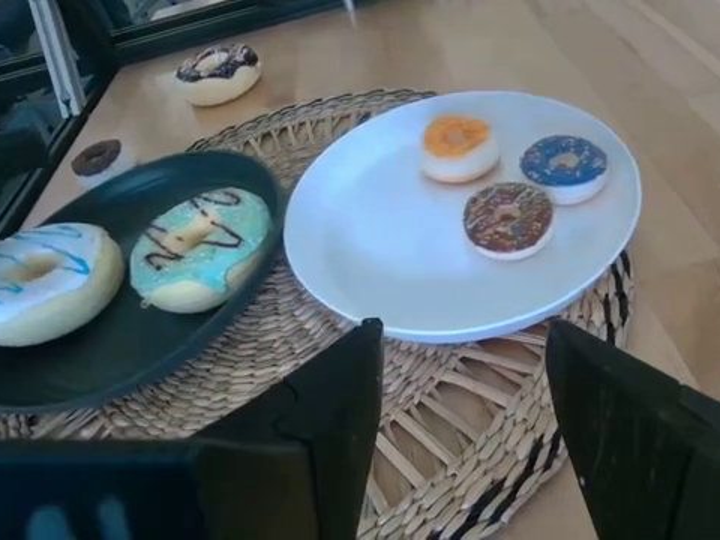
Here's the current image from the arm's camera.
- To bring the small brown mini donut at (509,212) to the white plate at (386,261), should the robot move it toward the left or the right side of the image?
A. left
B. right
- A.
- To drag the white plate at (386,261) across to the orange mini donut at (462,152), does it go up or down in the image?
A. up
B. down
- A.
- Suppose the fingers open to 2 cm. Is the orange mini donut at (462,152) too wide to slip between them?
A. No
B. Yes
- B.
